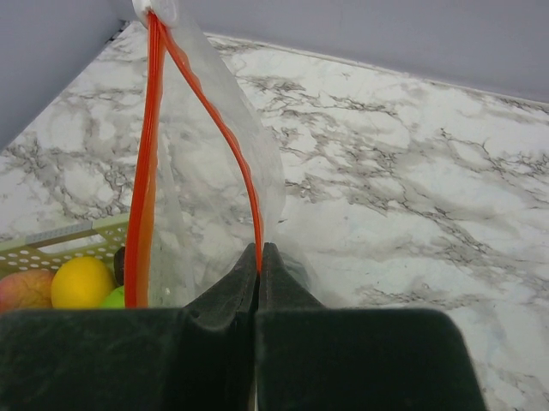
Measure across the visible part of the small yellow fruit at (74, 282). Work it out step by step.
Real size ≈ 6.8 cm
Endpoints: (51, 282), (114, 282)
Size in pixels = 114 − 51 = 63 px
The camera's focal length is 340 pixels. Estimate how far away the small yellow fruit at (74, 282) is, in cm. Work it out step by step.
Depth = focal length × real size ÷ size in pixels = 340 × 6.8 ÷ 63 = 36.7 cm
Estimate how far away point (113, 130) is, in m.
0.55
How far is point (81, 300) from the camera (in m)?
0.34
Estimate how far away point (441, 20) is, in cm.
42.3
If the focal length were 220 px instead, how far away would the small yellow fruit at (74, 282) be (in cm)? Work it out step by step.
Depth = focal length × real size ÷ size in pixels = 220 × 6.8 ÷ 63 = 23.7 cm
